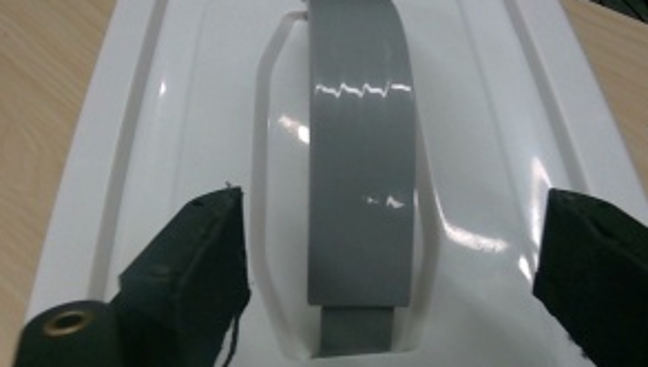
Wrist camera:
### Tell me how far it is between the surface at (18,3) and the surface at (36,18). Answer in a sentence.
The surface at (18,3) and the surface at (36,18) are 0.031 m apart.

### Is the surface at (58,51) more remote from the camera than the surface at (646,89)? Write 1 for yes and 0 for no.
1

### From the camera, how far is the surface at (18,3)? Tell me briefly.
The depth of the surface at (18,3) is 0.424 m.

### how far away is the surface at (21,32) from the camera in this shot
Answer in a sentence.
The camera is separated from the surface at (21,32) by 0.404 m.

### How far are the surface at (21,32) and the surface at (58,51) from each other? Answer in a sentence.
The surface at (58,51) lies at a distance from the surface at (21,32) of about 0.047 m.

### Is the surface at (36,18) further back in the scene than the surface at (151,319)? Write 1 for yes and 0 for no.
1

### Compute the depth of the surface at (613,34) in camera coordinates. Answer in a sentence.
The image puts the surface at (613,34) at a depth of 0.337 m.

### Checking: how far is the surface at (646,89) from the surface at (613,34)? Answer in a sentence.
The distance from the surface at (646,89) to the surface at (613,34) is 0.054 m.

